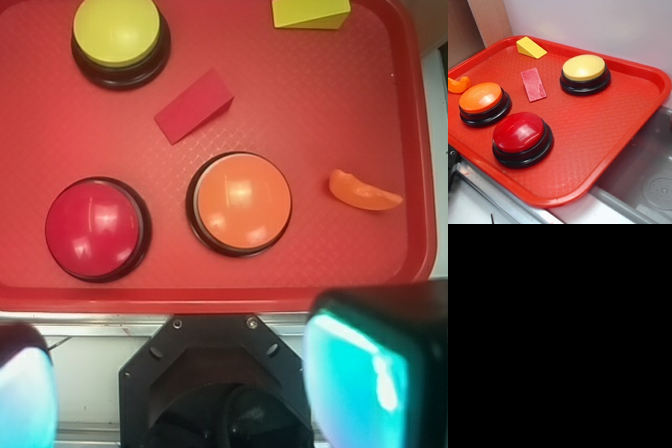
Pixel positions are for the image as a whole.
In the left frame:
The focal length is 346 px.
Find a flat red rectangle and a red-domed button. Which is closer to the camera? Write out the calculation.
Flat red rectangle: at (193, 106), depth ~ 28.9 cm
Red-domed button: at (93, 228), depth ~ 26.0 cm
Compare the depths: 26.0 < 28.9
Closer to the camera: red-domed button
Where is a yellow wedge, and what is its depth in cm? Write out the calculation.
Pixel: (311, 6)
Opposite edges: (272, 17), (349, 4)
Size in the image = sqrt((349 - 272)**2 + (17 - 4)**2) = 78 px
True size ~ 6.7 cm
Distance = focal length * true size / size in the image = 346 * 6.7 / 78 = 29.7 cm
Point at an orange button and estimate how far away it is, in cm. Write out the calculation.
Pixel: (240, 202)
Opposite edges: (241, 153), (241, 255)
Size in the image = 255 - 153 = 102 px
True size ~ 8.0 cm
Distance = focal length * true size / size in the image = 346 * 8.0 / 102 = 27.1 cm
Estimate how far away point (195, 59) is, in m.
0.307
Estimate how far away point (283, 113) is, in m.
0.303
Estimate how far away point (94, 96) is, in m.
0.304
